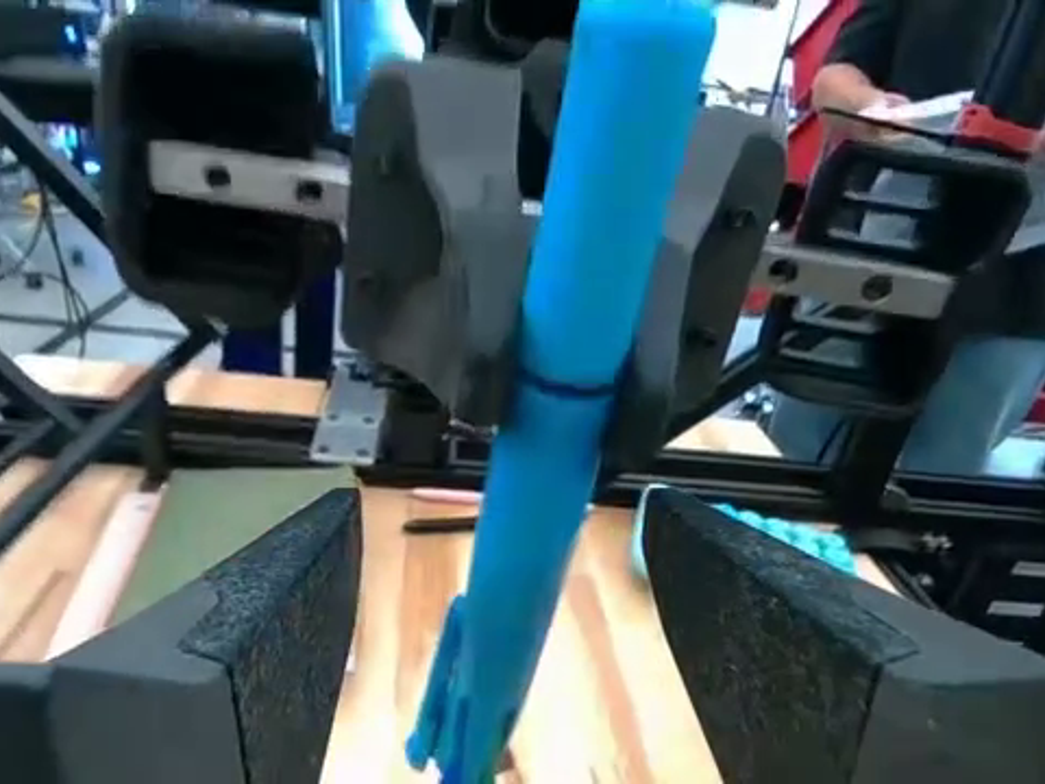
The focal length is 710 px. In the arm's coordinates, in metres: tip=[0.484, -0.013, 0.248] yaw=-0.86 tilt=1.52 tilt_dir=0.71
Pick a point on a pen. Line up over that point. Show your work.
Pen: pixel (582, 327)
Where the gripper would land: (510, 521)
Error right in the image ≈ 0.001 m
Error up in the image ≈ -0.018 m (measured parallel to the ground, though from here the point appears above the landing spot)
Image right, in the arm's axes = (cos(yaw), sin(yaw)) = (cos(-0.86), sin(-0.86)) = (0.652, -0.758)
Image up, in the arm's axes = (-sin(yaw), cos(yaw)) = (0.758, 0.652)
Move = error right × image right + error up × image up = 0.001 × (0.652, -0.758) + (-0.018) × (0.758, 0.652) = (-0.013, -0.012) m
New position = tip + move = (0.484, -0.013) + (-0.013, -0.012) = (0.471, -0.025) m
Distance to move = √((-0.013)² + (-0.012)²) = 0.018 m
Lined up before moving (within 0.02 m)? 0.018 < 0.02, so yes
